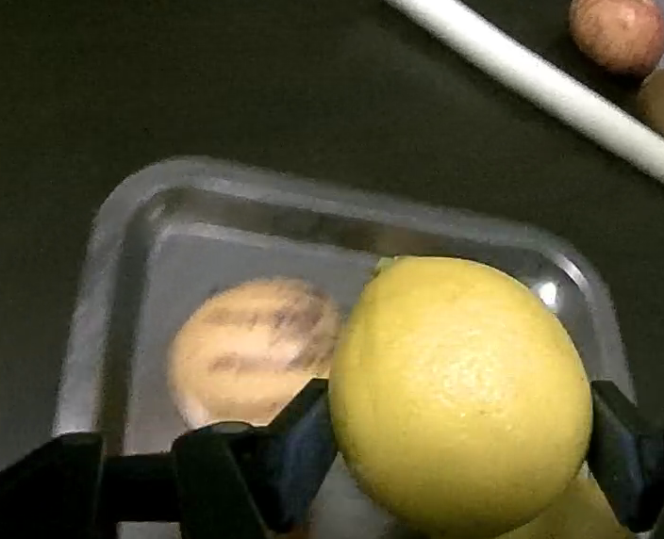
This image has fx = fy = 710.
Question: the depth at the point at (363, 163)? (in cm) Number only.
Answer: 30.2

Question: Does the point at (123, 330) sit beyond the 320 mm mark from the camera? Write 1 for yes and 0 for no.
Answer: 0

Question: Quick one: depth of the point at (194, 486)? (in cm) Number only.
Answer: 9.3

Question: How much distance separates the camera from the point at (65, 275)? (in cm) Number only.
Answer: 23.1

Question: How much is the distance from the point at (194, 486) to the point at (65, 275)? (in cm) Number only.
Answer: 15.9

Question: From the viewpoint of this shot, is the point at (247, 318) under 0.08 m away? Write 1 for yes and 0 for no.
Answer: 0

